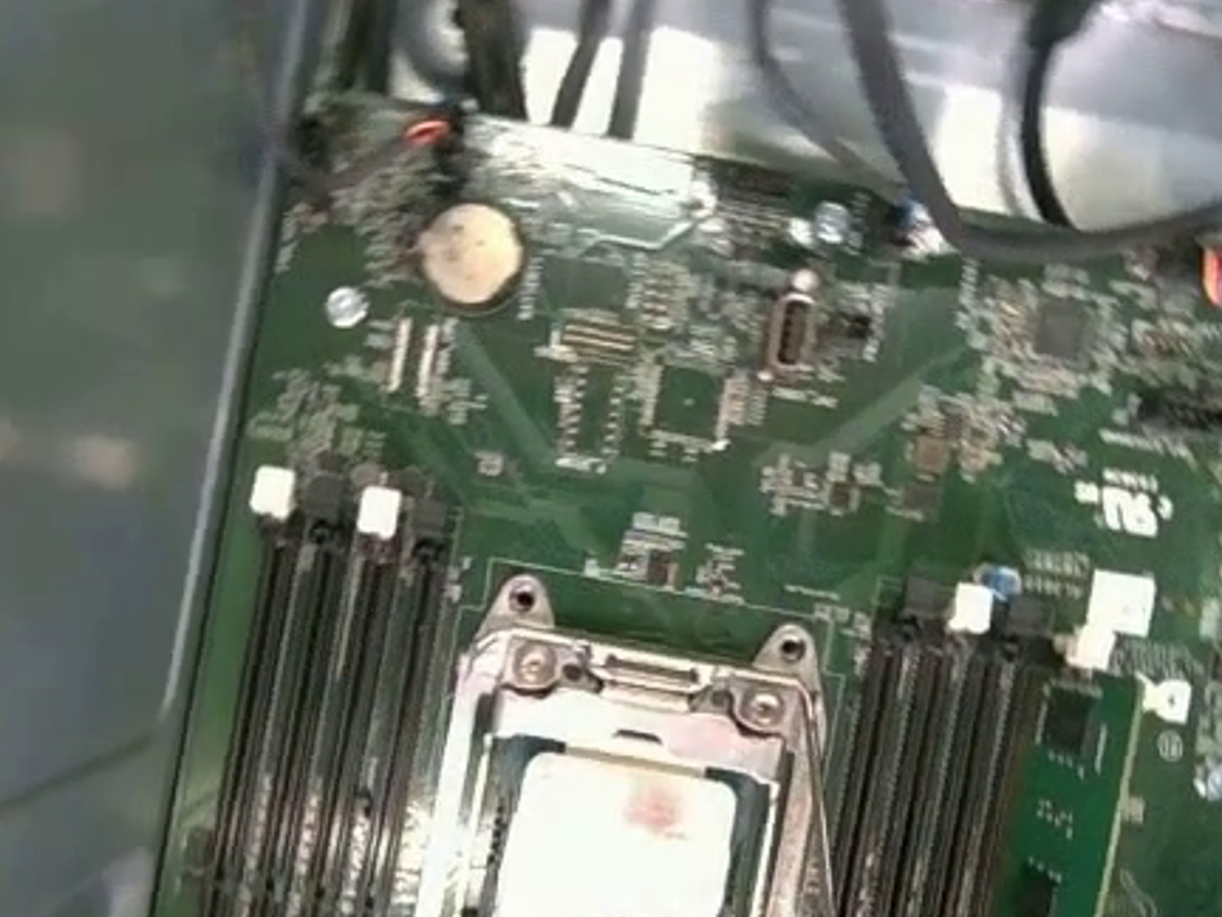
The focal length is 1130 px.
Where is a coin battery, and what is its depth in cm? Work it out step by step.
Position in the image: (465, 256)
Opposite edges: (436, 217), (510, 291)
Size in pixels = √((510 - 436)² + (291 - 217)²) = 105 px
Physical size ≈ 2.1 cm
Distance from the camera = focal length · physical size / size in pixels = 1130 · 2.1 / 105 = 22.6 cm
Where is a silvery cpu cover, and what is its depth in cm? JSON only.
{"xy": [643, 672], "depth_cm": 22.3}
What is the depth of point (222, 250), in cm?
20.7
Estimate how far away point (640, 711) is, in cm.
22.2
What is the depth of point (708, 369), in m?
0.230
